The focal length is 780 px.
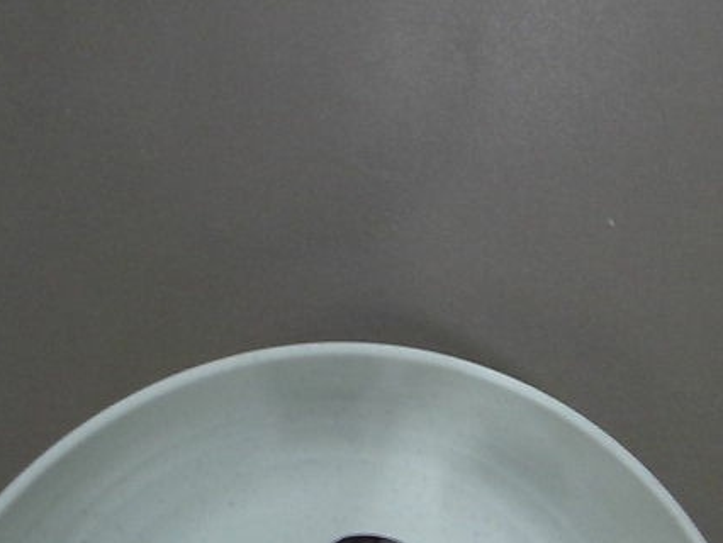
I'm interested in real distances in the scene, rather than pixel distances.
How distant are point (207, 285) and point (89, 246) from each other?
3.2 centimetres

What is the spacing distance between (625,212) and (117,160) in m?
0.14

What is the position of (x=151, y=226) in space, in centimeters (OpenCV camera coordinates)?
(-5.5, -1.2, 20.5)

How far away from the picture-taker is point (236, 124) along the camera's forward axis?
212 mm

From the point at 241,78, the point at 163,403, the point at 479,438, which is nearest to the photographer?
the point at 163,403

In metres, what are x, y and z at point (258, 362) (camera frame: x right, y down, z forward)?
(-0.023, 0.021, 0.176)

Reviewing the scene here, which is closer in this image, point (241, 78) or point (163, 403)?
point (163, 403)

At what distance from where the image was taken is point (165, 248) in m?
0.20

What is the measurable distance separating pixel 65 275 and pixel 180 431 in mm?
54

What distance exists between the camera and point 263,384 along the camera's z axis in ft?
0.59

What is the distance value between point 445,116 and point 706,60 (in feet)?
0.26

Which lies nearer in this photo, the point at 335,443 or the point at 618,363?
the point at 335,443

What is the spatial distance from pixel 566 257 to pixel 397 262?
4.6 centimetres

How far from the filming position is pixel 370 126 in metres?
0.22

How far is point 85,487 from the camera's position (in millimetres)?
175

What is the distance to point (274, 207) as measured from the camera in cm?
21.0

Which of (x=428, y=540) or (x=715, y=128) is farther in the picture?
(x=715, y=128)

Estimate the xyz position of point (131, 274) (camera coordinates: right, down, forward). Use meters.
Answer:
(-0.060, 0.001, 0.202)

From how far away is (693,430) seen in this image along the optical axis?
216 millimetres

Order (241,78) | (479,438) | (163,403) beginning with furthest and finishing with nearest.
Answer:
1. (241,78)
2. (479,438)
3. (163,403)

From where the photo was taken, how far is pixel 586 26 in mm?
229

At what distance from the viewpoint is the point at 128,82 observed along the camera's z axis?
20.9cm

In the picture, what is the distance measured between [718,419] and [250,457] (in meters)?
0.13
